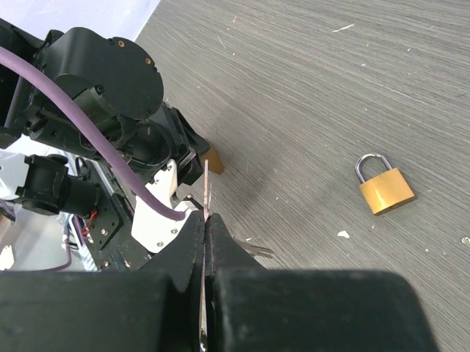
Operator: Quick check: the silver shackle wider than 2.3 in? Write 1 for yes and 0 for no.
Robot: 0
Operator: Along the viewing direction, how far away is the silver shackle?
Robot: 11 in.
